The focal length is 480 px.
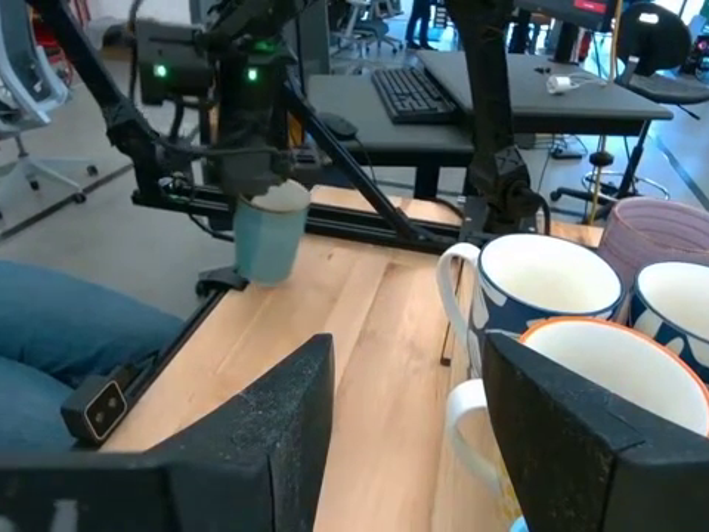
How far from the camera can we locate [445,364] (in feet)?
1.865

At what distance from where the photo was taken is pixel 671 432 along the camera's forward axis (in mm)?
61

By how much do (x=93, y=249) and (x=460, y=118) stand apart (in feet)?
6.475

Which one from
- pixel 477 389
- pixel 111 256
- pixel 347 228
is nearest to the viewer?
pixel 477 389

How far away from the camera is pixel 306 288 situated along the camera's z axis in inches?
27.20

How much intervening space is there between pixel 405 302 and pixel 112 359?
0.494 meters

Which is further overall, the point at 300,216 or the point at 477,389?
the point at 300,216

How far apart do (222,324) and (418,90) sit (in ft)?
2.974

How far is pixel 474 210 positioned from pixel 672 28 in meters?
2.024

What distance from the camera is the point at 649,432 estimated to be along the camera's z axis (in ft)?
0.199

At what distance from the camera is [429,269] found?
0.739m

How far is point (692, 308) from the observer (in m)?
0.264

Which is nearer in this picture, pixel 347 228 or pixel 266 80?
pixel 266 80

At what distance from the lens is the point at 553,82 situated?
1.121 metres

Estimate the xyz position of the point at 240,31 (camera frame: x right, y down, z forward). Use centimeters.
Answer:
(-10.7, -21.9, 45.2)

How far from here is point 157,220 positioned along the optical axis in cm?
260.1

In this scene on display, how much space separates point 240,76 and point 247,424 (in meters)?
0.475

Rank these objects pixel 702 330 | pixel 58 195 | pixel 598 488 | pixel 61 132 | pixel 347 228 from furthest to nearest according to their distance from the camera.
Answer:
1. pixel 61 132
2. pixel 58 195
3. pixel 347 228
4. pixel 702 330
5. pixel 598 488

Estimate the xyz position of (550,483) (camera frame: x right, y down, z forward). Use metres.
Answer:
(0.031, 0.035, 0.074)

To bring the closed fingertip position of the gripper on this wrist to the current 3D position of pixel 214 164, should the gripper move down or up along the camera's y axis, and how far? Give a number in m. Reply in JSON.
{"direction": "up", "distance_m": 0.127}

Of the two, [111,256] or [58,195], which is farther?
[58,195]

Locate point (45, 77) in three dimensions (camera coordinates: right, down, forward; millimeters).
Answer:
(-1602, -976, 2518)

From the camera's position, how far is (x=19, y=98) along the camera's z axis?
231.8 centimetres

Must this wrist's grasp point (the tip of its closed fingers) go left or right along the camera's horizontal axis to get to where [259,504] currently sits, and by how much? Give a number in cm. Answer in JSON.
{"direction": "left", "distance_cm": 2.5}

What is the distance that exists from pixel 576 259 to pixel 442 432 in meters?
0.260

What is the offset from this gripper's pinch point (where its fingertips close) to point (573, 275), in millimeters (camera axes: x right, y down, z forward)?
(123, -14, 185)

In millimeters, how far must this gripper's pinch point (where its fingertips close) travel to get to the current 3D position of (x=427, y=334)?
513
